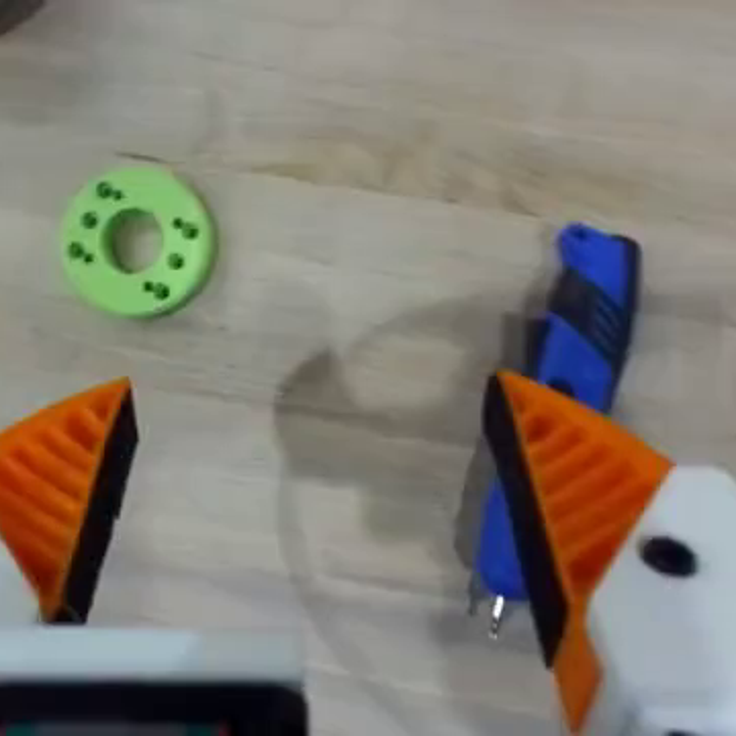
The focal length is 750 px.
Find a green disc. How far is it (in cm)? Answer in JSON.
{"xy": [135, 191], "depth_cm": 43.2}
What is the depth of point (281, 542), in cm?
44.4
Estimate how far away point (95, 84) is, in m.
0.456
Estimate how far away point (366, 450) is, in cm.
43.8
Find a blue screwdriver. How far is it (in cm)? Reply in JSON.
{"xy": [577, 358], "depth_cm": 38.8}
